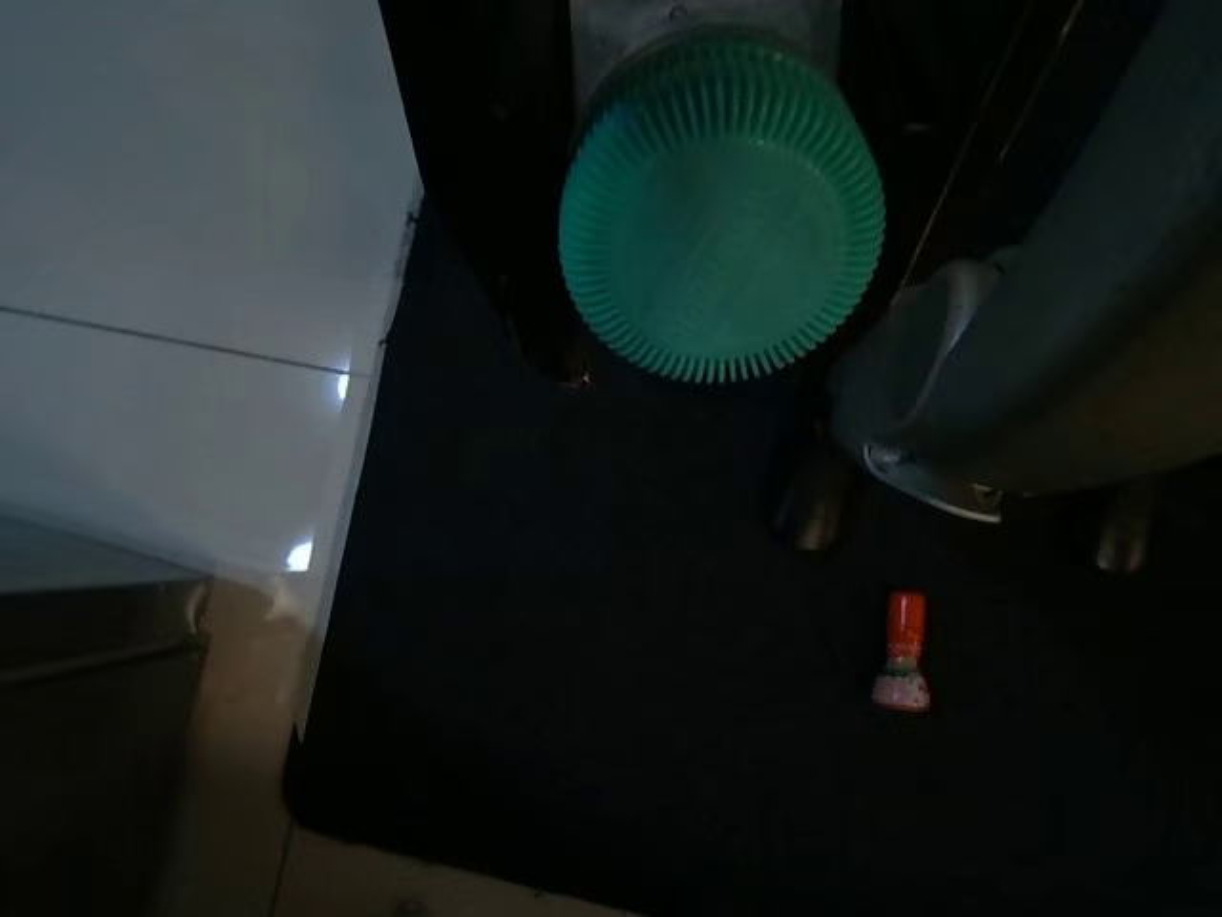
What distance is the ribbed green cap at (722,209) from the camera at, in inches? 2.6 in or so.
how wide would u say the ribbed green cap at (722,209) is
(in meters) About 0.030 m.
